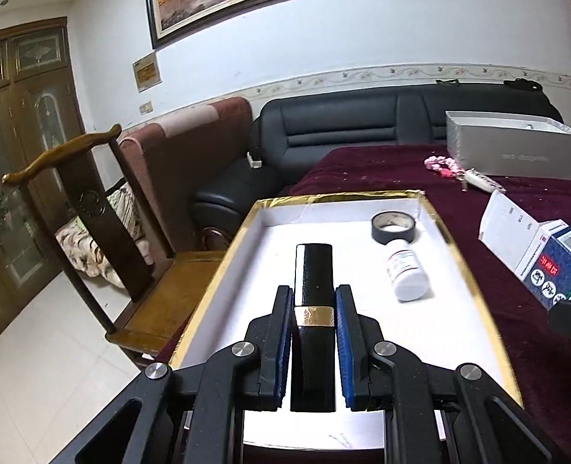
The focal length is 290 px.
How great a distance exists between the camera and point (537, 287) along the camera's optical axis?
10.3cm

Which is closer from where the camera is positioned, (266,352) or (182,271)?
(266,352)

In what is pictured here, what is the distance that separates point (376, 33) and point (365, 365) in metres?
1.748

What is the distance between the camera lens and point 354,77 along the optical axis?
146.2cm

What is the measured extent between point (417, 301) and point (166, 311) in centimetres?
66.4

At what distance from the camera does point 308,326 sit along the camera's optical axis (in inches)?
4.07

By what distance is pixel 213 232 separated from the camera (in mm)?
1323

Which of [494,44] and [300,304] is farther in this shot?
[494,44]

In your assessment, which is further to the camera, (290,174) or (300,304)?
(290,174)

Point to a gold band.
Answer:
(312,317)

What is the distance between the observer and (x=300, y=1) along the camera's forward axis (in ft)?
4.242

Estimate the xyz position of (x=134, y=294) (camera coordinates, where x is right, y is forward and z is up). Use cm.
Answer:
(-45.7, 75.4, -18.8)

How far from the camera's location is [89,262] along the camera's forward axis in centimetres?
159.8

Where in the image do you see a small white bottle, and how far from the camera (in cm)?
[406,269], 22.6 cm

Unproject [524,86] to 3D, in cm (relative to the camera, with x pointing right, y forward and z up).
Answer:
(131.5, 99.7, 81.1)

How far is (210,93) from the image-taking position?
1.805 m

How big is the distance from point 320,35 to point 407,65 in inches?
21.38

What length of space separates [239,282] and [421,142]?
1.290m

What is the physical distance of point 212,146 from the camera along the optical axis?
56.21 inches
